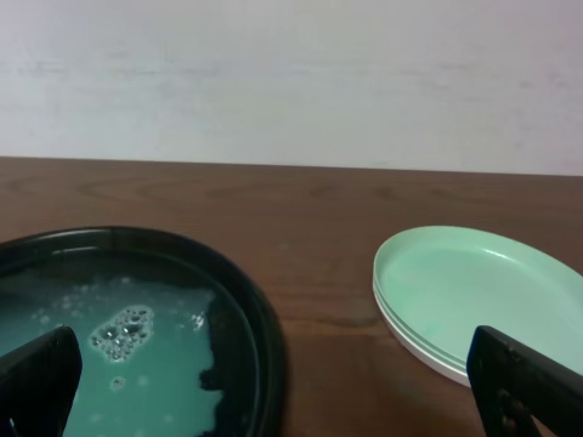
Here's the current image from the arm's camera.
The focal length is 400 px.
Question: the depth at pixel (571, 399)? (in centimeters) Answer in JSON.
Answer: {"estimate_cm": 6.8}

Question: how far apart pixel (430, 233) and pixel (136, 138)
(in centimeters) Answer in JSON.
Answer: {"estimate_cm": 45.4}

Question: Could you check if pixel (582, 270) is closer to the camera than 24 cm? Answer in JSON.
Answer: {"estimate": false}

